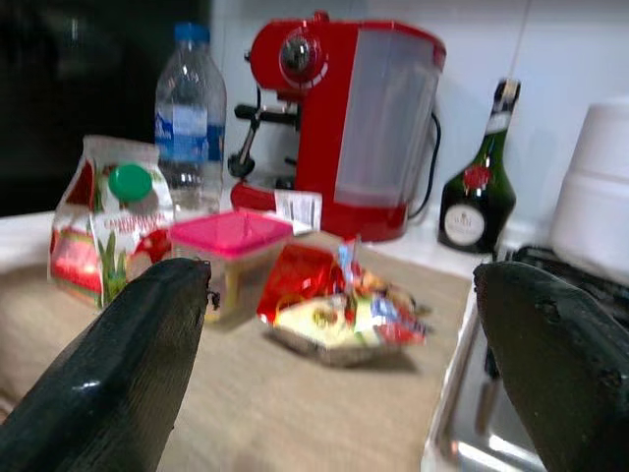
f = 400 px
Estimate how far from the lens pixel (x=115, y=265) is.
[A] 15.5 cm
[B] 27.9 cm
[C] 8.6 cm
[B] 27.9 cm

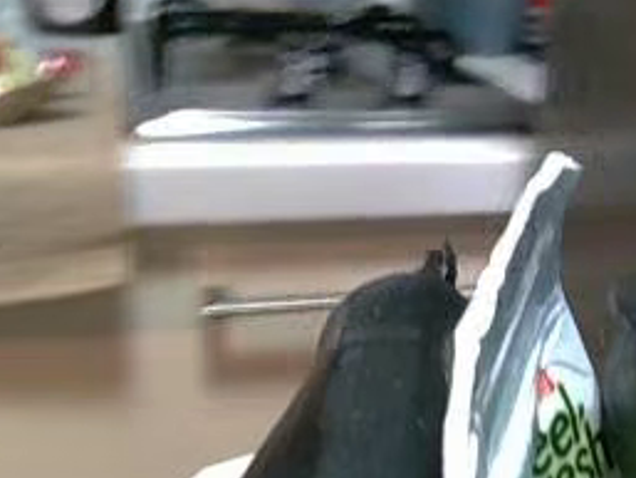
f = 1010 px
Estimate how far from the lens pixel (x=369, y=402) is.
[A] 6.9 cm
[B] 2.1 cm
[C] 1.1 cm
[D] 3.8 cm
[A] 6.9 cm

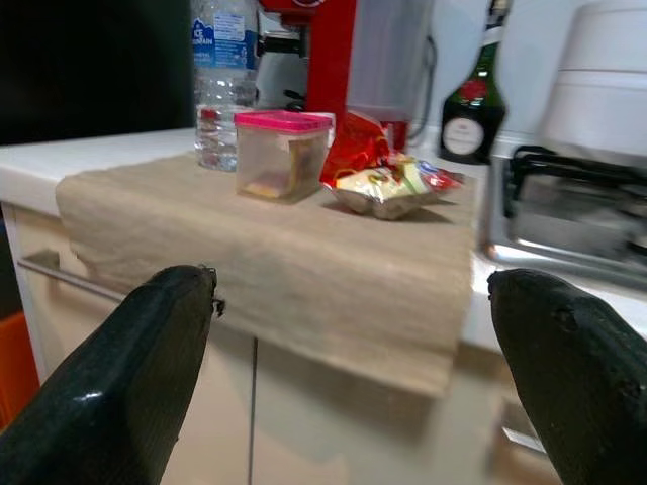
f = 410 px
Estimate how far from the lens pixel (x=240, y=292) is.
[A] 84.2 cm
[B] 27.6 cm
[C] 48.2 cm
[B] 27.6 cm

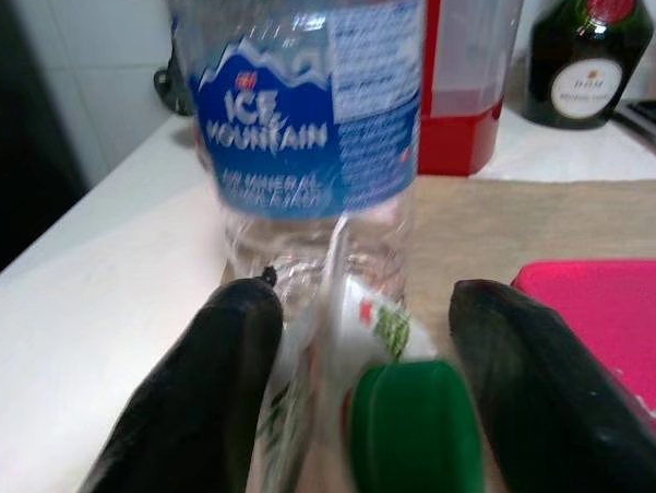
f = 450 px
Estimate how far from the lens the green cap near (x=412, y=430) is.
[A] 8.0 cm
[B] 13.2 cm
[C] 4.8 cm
[A] 8.0 cm

